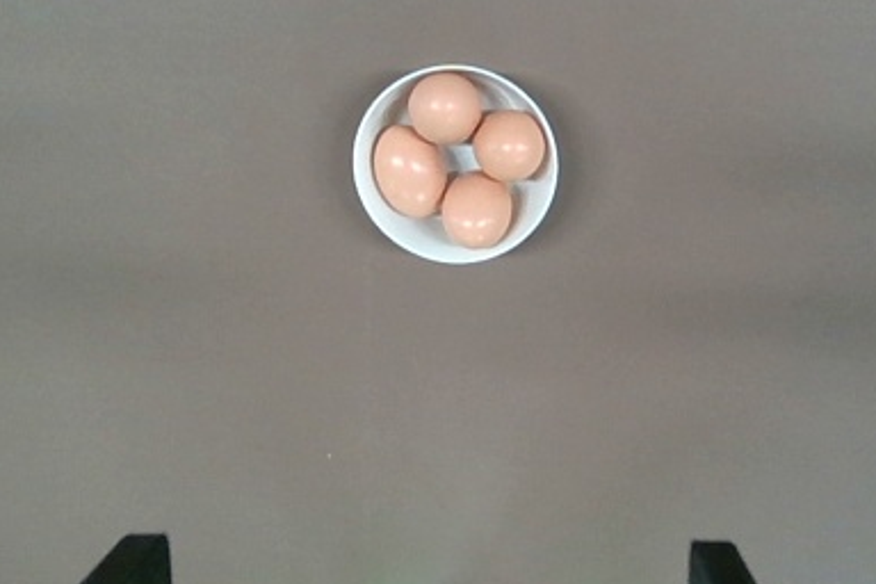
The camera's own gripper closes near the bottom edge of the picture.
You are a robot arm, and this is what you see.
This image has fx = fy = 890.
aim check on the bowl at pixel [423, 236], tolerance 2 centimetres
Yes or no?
No.

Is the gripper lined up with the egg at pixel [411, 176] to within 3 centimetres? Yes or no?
No.

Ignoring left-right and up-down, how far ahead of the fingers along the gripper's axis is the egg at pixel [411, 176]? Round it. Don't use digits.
Thirty-six centimetres.

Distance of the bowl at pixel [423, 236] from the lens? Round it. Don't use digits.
Fifty-three centimetres.

